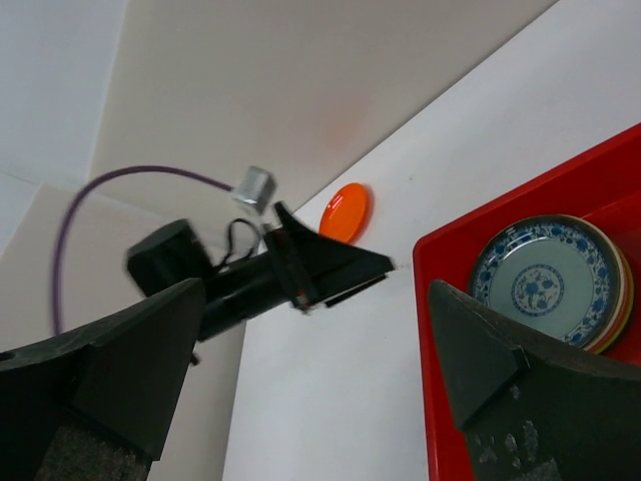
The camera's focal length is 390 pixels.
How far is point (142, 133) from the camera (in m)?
0.820
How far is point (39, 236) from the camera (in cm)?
87.0
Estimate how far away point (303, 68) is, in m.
0.689
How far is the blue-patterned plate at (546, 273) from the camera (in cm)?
38.4
